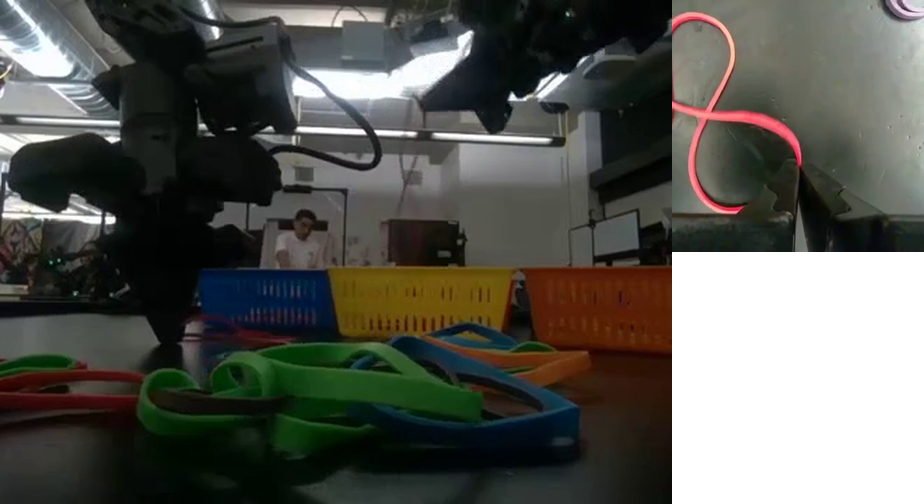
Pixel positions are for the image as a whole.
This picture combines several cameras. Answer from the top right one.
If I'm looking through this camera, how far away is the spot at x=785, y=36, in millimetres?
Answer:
Estimated at 102 mm.
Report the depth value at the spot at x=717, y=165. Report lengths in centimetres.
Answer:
9.9 cm or so.
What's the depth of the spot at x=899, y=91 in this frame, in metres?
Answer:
It's roughly 0.118 m from the lens.
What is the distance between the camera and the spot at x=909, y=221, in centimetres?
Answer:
Somewhere near 3.6 cm.
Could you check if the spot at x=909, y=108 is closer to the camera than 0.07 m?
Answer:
no
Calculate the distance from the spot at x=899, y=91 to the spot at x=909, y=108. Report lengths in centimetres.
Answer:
Just about 1.1 cm.
